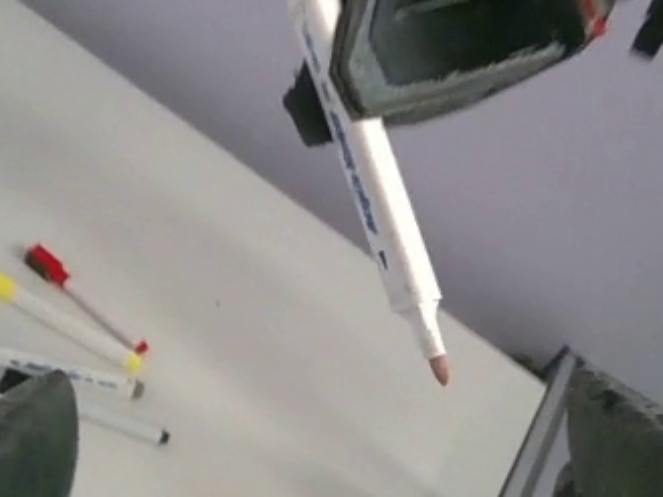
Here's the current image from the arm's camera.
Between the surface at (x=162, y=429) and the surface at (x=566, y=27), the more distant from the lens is the surface at (x=162, y=429).
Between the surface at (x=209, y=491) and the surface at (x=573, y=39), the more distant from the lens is the surface at (x=209, y=491).
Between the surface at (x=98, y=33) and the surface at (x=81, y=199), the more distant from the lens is the surface at (x=98, y=33).
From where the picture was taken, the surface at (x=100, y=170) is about 69 cm away.
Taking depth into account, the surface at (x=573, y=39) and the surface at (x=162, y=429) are 37 cm apart.
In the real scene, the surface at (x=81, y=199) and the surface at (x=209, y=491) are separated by 26 cm, point to point.
